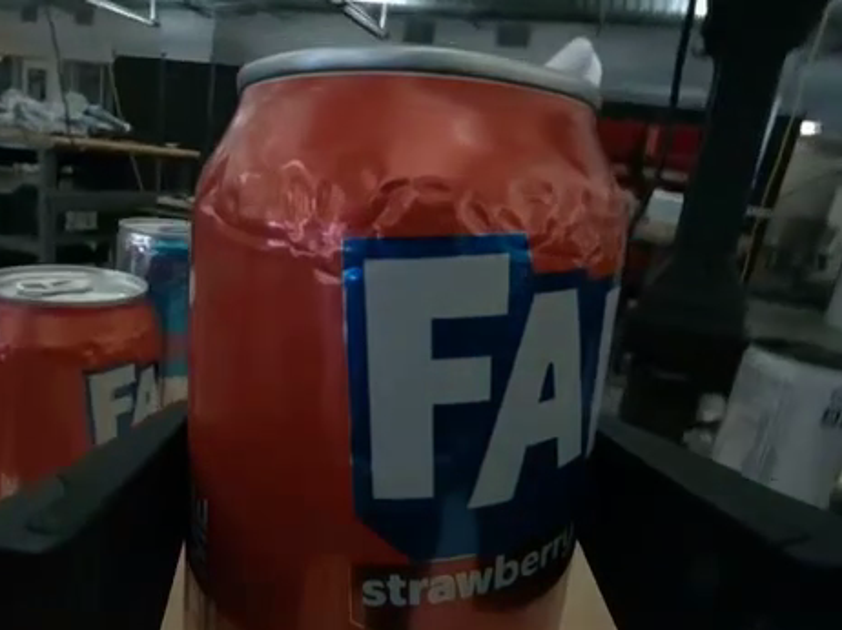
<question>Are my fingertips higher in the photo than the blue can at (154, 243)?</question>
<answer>no</answer>
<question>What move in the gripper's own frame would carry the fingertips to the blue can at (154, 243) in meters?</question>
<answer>0.080 meters to the left / 0.012 meters up / 0.124 meters forward</answer>
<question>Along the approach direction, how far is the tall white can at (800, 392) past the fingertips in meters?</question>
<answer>0.169 meters</answer>
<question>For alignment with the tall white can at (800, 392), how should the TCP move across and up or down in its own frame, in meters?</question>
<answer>0.222 meters to the right / 0.072 meters down</answer>
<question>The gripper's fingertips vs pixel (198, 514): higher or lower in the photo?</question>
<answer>higher</answer>
